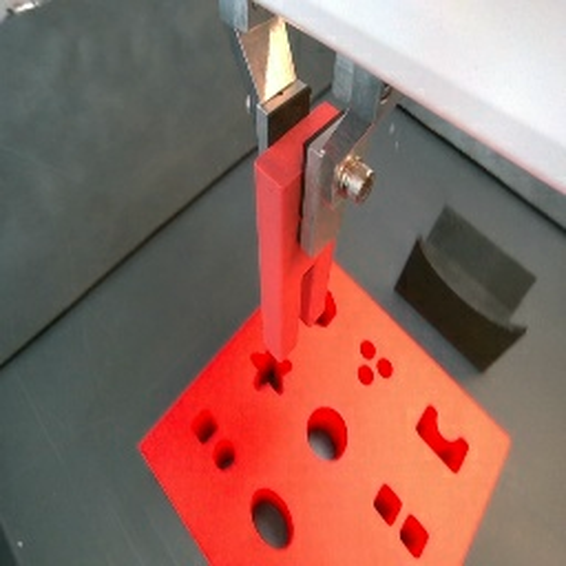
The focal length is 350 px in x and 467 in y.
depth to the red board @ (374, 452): 291 millimeters
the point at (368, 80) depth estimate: 96 millimeters
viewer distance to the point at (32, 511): 303 millimeters
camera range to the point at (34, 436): 328 millimeters
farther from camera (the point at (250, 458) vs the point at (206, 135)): The point at (206, 135)
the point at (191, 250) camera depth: 426 millimeters
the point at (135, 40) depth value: 397 millimeters
